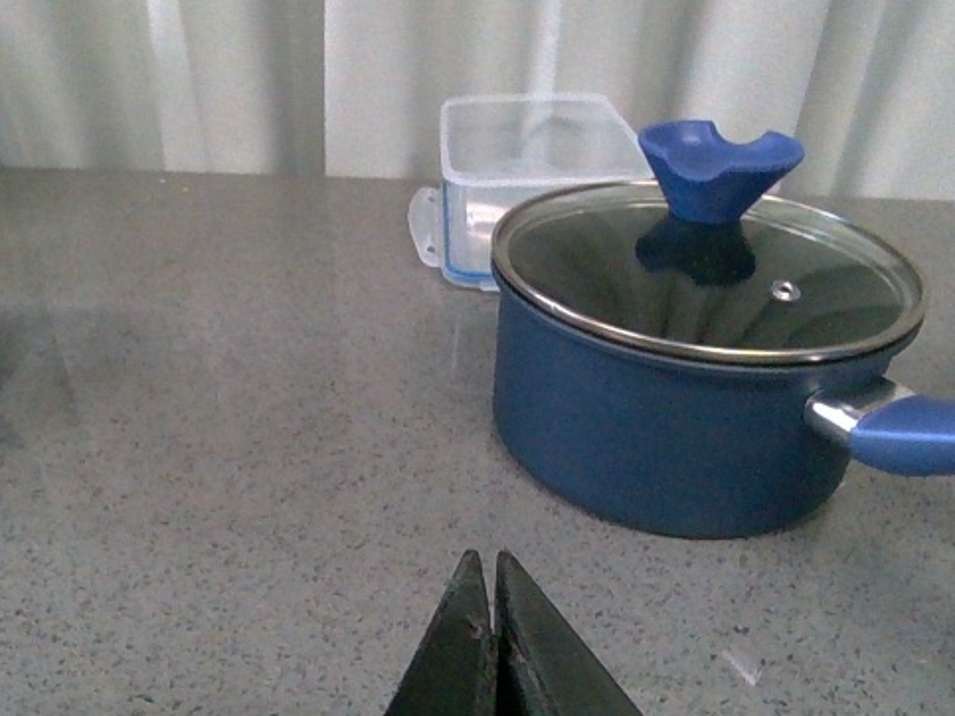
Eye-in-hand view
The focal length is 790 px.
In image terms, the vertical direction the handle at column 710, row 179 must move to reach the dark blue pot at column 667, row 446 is down.
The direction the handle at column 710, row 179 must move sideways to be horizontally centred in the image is left.
